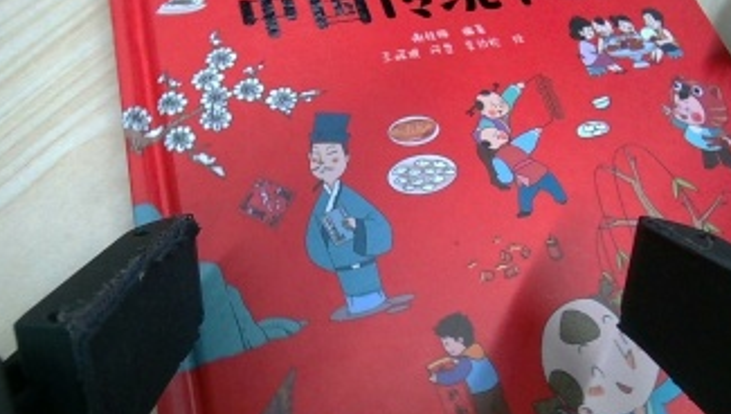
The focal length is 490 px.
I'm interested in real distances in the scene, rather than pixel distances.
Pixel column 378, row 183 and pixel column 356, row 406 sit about 4.5 centimetres from each other.
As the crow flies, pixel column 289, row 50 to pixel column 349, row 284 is 6.0 centimetres.
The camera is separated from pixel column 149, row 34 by 11.6 centimetres.
